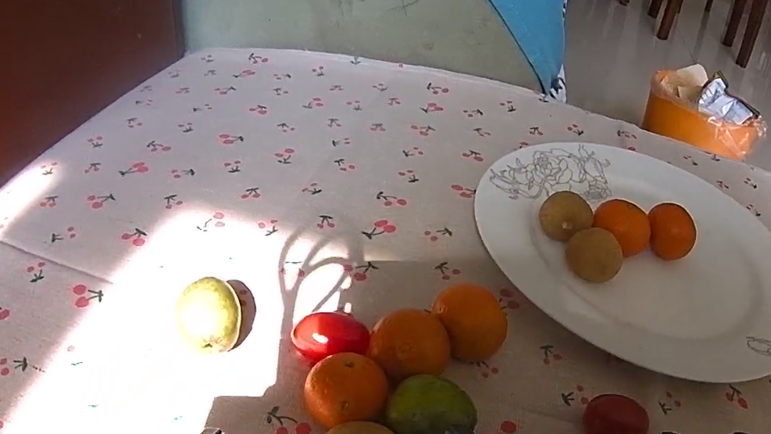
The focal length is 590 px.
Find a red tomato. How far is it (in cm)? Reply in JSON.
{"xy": [330, 335], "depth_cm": 23.0}
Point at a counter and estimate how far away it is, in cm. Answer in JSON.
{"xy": [197, 134], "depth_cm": 37.1}
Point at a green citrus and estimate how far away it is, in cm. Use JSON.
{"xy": [431, 408], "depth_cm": 19.6}
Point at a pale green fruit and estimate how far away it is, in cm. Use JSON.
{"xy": [207, 314], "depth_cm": 23.0}
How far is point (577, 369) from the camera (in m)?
0.243
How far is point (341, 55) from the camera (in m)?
0.456
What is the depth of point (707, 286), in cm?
27.8
